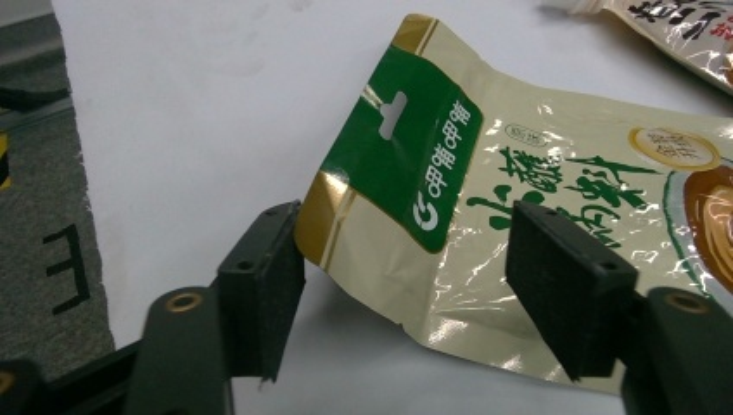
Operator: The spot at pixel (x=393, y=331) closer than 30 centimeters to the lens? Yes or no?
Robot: yes
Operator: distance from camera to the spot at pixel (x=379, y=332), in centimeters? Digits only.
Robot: 11.9
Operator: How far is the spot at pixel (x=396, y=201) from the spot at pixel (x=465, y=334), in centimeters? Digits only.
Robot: 4.7
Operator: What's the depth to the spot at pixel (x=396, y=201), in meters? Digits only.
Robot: 0.119
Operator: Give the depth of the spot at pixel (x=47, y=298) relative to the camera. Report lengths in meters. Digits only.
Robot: 0.761
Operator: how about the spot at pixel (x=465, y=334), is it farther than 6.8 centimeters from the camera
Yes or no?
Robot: yes
